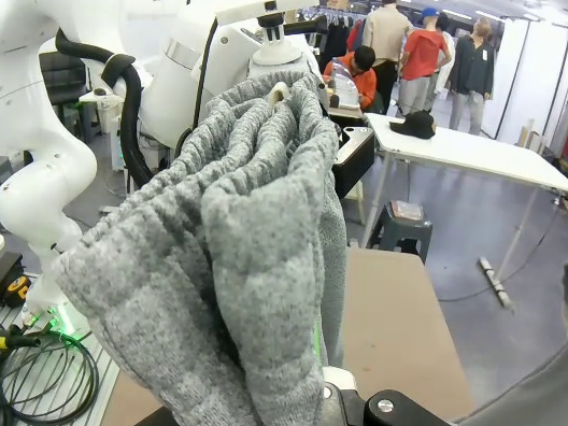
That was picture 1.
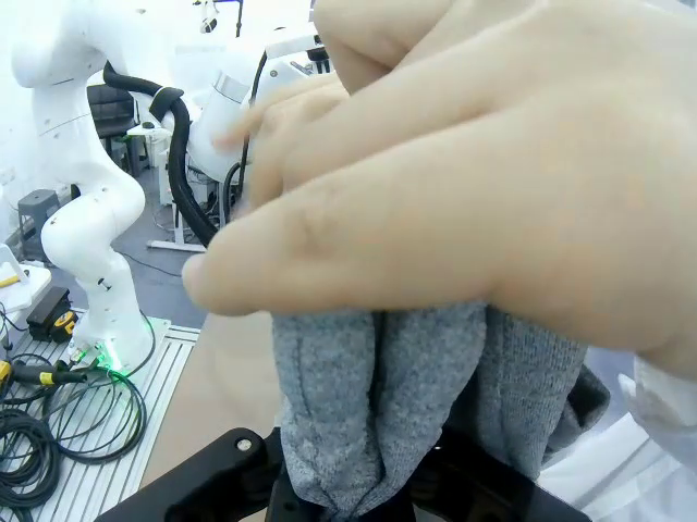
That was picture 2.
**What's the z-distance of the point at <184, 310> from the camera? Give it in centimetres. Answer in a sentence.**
Its depth is about 204 centimetres.

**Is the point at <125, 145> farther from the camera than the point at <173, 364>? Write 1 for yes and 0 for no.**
1

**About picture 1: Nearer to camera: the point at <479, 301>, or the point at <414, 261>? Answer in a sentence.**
That's the point at <414, 261>.

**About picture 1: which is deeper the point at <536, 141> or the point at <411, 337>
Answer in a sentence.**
The point at <536, 141>, it's more distant.

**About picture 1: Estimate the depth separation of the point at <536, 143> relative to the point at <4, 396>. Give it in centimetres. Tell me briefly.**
Looks like 352 centimetres.

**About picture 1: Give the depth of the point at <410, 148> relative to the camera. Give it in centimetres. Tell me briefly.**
172 centimetres.

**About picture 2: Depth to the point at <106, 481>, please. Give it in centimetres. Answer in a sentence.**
The camera is 54 centimetres from the point at <106, 481>.

